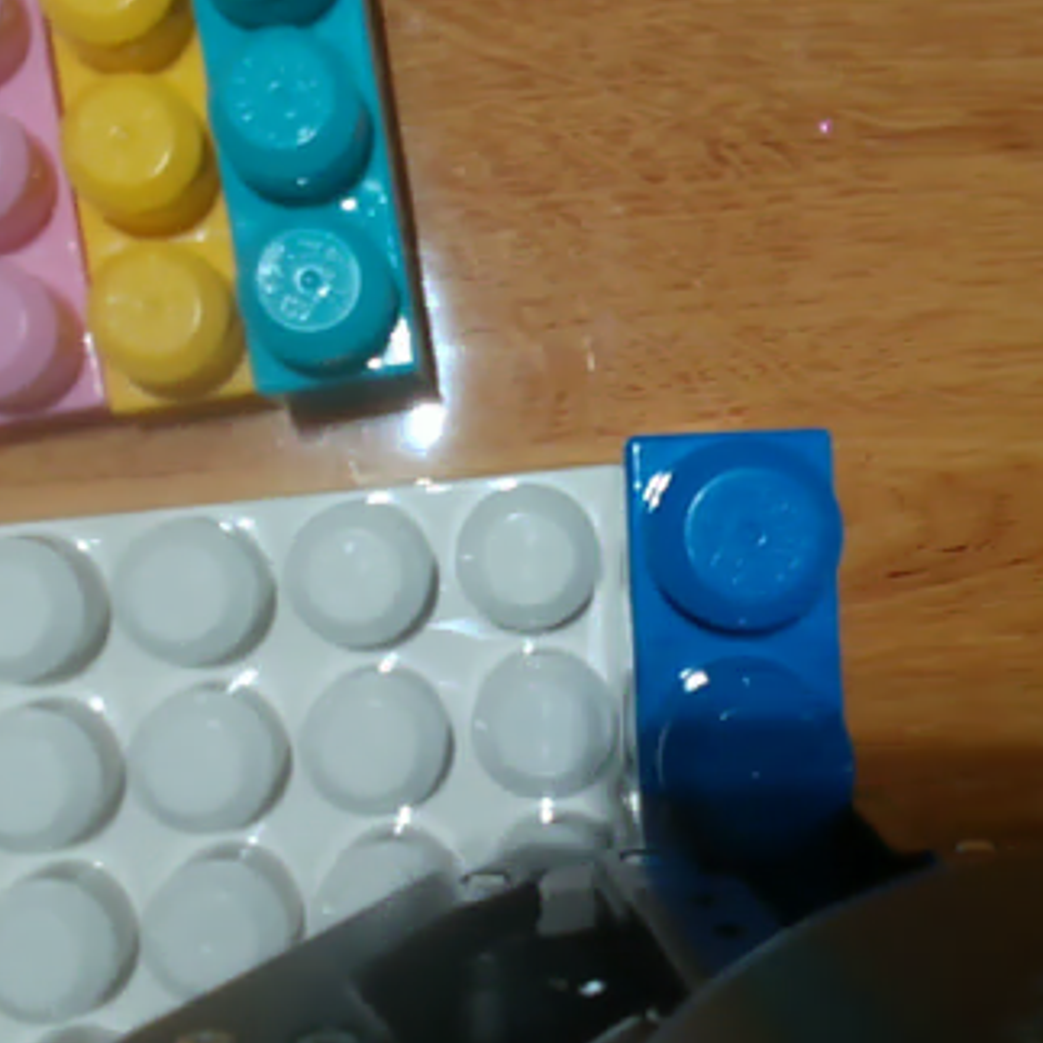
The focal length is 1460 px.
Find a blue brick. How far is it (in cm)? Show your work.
Position in the image: (292, 62)
Edge pixels: (219, 163), (389, 138)
Apparent size = √((389 − 219)² + (163 − 138)²) = 172 px
Real size ≈ 3.1 cm
Depth = focal length × real size / apparent size = 1460 × 3.1 / 172 = 26.3 cm
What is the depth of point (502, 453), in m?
0.31
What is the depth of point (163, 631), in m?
0.27
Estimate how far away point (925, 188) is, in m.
0.31
